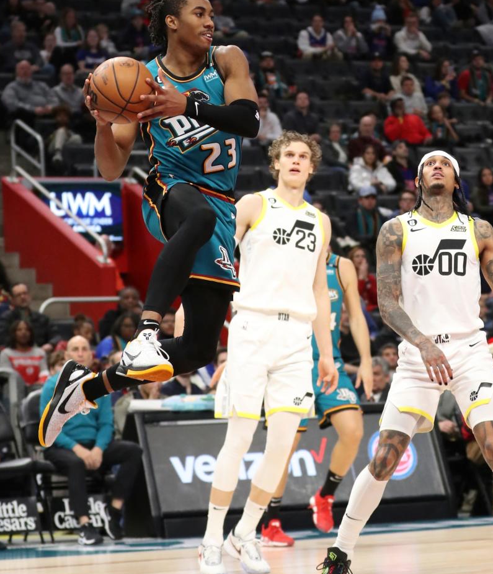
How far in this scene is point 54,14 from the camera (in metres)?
30.5

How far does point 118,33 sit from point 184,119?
888 inches

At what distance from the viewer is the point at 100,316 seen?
24.6 metres

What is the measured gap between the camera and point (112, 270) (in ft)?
82.1

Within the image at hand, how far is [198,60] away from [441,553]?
16.4 ft

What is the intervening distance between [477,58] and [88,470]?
18.7 metres

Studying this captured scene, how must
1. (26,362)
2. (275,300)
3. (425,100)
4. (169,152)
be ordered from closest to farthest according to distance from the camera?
(169,152)
(275,300)
(26,362)
(425,100)

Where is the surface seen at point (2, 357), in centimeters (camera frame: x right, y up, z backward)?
(-234, -67, -1938)

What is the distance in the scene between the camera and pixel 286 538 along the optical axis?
576 inches

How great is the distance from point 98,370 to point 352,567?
21.7 feet

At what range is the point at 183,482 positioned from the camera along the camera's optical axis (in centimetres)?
1616

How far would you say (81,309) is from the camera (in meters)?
25.1

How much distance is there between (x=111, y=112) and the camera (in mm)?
8090

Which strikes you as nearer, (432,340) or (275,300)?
(432,340)

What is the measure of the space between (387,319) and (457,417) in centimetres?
922

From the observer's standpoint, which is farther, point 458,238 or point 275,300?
point 275,300

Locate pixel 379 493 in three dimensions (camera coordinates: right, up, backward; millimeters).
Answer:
(648, -1001, -9831)

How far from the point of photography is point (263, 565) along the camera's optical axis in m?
11.6

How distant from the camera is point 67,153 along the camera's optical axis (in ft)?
89.6

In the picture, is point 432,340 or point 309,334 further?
point 309,334

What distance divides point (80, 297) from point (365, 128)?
19.2ft

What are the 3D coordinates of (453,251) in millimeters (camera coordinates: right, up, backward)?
(1029, 179, -10058)

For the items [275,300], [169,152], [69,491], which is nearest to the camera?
[169,152]
